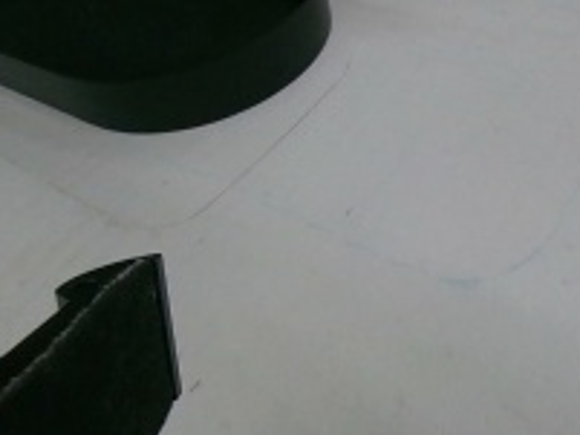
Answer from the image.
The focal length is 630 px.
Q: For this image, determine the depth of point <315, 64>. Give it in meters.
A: Close to 0.326 m.
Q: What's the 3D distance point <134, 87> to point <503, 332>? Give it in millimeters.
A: Approximately 194 mm.
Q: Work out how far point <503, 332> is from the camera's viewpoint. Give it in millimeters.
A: Around 198 mm.
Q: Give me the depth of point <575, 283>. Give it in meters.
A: Close to 0.203 m.
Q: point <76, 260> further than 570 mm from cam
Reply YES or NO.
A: NO
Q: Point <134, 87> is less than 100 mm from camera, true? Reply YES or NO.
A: NO
